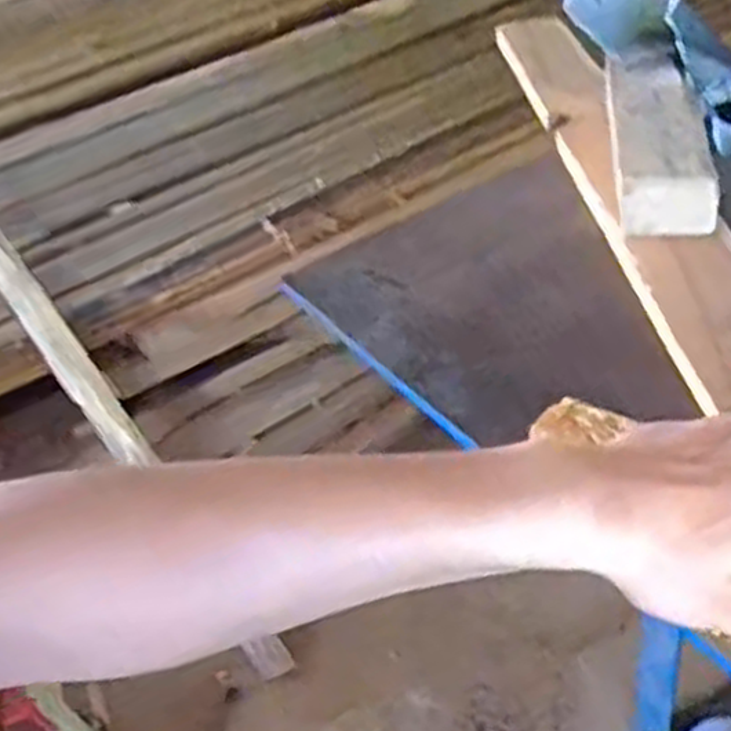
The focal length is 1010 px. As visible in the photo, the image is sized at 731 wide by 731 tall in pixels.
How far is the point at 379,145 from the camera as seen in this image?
163.2 cm

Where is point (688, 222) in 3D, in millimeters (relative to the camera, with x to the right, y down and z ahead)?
(203, -89, 630)

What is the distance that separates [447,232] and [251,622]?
361 millimetres

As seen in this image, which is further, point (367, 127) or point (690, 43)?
point (367, 127)

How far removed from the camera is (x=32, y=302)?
1319 mm

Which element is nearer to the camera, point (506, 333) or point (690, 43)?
point (506, 333)

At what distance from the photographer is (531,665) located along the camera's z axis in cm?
124.3

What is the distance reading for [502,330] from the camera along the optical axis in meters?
0.607

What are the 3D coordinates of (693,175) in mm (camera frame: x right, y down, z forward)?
(200, -114, 615)

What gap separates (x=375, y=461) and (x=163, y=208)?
1246 millimetres

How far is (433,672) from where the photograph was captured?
127.1 cm

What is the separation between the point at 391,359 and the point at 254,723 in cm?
85.0

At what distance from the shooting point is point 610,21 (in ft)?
2.496

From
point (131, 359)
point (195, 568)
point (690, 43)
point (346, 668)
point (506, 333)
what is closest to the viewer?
point (195, 568)

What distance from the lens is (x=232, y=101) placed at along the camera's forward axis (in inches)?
63.78

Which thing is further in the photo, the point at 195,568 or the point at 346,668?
the point at 346,668

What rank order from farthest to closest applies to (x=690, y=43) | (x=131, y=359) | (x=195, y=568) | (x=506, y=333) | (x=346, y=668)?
(x=131, y=359) > (x=346, y=668) > (x=690, y=43) > (x=506, y=333) > (x=195, y=568)

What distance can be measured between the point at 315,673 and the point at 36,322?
1.850 feet

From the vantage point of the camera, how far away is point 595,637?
123.8 centimetres

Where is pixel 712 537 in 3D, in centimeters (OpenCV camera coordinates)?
(13.5, 6.6, 37.5)

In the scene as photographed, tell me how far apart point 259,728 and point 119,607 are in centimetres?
99.7

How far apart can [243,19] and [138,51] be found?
159 mm

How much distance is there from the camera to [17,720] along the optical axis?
1.115 meters
